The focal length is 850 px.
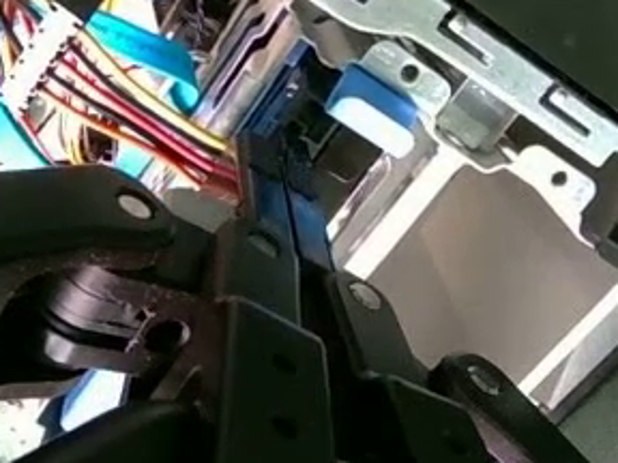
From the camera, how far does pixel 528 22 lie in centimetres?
13.8

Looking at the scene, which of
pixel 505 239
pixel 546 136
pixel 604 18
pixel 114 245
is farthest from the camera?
pixel 505 239

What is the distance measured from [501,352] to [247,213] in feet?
0.297

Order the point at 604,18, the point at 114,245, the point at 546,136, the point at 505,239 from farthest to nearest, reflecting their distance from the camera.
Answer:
the point at 505,239 > the point at 546,136 > the point at 604,18 > the point at 114,245

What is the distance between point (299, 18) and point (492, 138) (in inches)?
1.76

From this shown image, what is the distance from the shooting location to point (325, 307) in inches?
4.98

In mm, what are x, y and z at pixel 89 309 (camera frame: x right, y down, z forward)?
(-28, 10, 106)

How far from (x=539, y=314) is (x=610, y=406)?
29 millimetres

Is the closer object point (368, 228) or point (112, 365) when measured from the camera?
point (112, 365)

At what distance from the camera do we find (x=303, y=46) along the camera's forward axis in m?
0.163

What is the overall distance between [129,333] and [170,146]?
0.054m

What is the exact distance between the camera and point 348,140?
0.534 feet

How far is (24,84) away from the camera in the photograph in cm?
14.5

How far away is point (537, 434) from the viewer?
4.74 inches

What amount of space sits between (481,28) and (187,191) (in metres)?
0.055

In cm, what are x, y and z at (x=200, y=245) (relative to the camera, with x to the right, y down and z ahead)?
(-1.6, 0.2, 12.3)

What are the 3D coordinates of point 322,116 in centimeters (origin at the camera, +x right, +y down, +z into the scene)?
(0.2, -2.2, 16.2)

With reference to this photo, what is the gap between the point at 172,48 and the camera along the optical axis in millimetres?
197

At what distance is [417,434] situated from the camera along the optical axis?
95 millimetres

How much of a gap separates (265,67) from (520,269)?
0.304 feet

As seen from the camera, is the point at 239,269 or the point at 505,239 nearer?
the point at 239,269

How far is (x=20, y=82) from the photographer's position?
5.69 inches
